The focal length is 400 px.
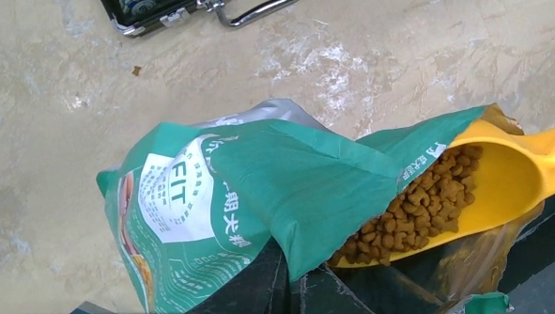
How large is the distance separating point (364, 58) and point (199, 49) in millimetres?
187

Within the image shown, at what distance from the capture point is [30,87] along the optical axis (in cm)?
47.3

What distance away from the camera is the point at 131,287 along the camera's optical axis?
1.559ft

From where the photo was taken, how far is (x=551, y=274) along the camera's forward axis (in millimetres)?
454

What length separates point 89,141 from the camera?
0.47m

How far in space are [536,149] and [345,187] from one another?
0.293 feet

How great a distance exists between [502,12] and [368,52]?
0.550 ft

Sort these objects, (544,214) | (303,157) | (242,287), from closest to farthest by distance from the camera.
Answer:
(242,287), (303,157), (544,214)

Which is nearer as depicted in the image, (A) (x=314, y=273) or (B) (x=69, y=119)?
(A) (x=314, y=273)

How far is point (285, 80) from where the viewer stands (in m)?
0.46

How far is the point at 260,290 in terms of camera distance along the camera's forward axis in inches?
3.44

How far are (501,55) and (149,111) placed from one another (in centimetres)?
41.2

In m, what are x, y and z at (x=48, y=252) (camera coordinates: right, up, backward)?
(-0.258, -0.108, -0.478)

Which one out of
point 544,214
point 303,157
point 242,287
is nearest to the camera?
point 242,287

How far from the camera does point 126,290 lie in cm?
47.6

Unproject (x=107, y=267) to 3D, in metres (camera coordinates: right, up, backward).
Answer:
(-0.193, -0.126, -0.476)

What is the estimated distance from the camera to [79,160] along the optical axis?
0.47 m

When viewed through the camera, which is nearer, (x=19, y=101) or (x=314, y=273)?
(x=314, y=273)

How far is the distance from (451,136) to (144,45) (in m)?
0.40

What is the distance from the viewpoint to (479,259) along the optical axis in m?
0.18

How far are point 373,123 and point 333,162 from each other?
33.3 cm

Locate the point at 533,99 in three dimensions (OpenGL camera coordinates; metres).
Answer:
(0.307, 0.070, -0.456)

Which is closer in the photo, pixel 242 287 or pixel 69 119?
pixel 242 287
